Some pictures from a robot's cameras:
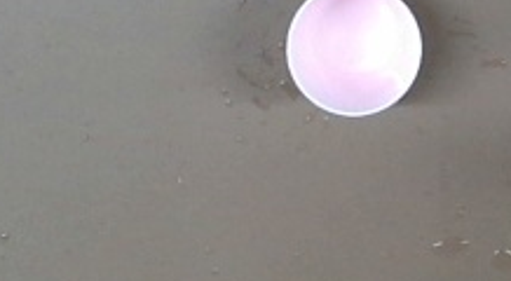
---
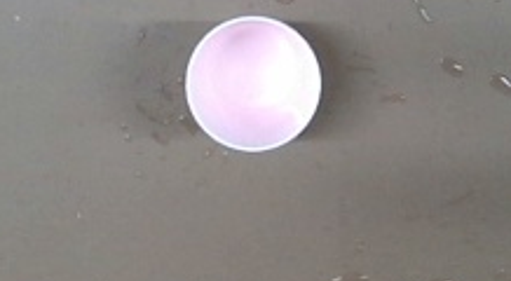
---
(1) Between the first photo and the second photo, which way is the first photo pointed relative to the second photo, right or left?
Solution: left
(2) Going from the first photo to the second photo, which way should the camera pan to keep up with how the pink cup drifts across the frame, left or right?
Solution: left
